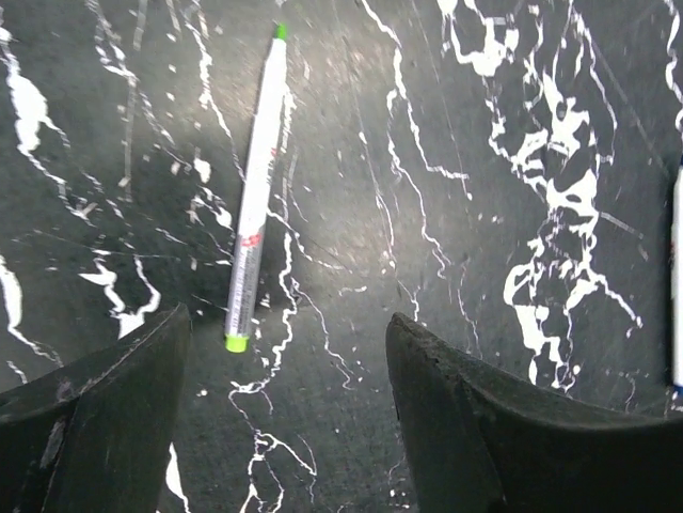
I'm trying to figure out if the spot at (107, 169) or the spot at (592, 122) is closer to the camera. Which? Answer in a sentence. For the spot at (107, 169) versus the spot at (592, 122), closer to the camera is the spot at (107, 169).
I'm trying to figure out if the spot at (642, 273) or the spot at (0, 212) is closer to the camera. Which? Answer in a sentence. For the spot at (642, 273) versus the spot at (0, 212), closer to the camera is the spot at (0, 212).
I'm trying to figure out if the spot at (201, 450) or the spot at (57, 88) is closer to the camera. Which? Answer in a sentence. For the spot at (201, 450) versus the spot at (57, 88), closer to the camera is the spot at (57, 88).
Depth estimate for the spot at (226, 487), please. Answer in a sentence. The distance from the camera to the spot at (226, 487) is 22.2 centimetres.
